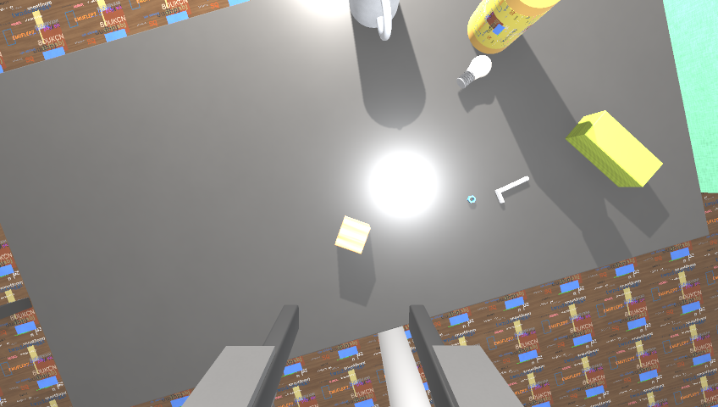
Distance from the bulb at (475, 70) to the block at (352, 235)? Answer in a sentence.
My estimate is 0.272 m.

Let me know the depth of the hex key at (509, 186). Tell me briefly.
Approximately 0.404 m.

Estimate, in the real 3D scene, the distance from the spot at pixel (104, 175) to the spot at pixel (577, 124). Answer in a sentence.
The distance is about 0.674 m.

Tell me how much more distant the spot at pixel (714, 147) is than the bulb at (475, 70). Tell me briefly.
About 0.202 m.

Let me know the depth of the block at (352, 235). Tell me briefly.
Roughly 0.372 m from the viewpoint.

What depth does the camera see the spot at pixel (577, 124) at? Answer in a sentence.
The camera is 0.406 m from the spot at pixel (577, 124).

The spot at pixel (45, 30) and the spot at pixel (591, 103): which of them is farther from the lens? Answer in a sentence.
The spot at pixel (45, 30) is the farther one.

